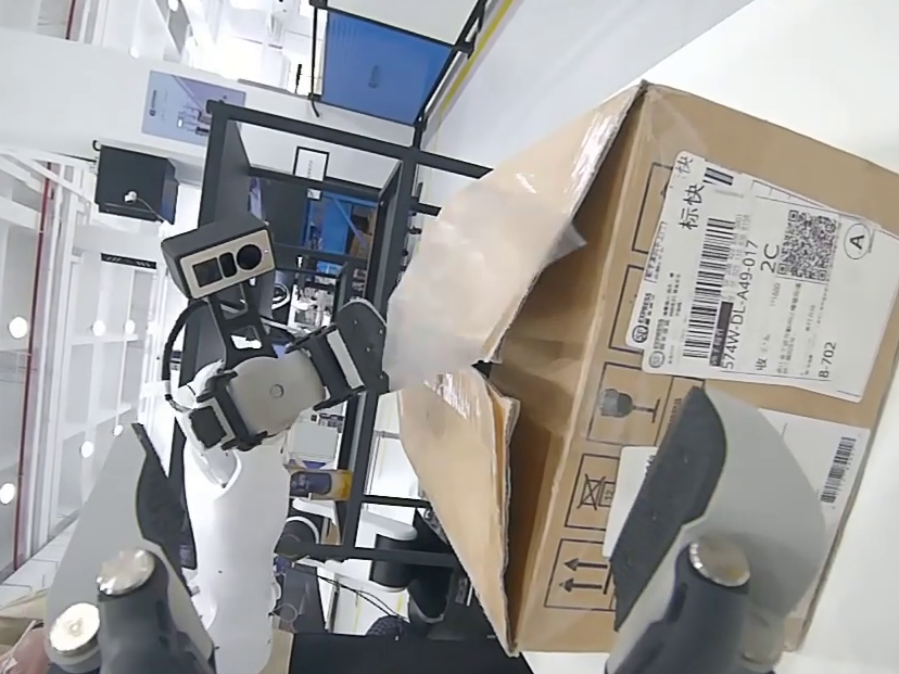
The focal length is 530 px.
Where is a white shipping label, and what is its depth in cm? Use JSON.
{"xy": [761, 288], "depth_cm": 21.9}
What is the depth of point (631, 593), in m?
0.09
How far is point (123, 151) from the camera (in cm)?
405.7
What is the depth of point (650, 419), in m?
0.22
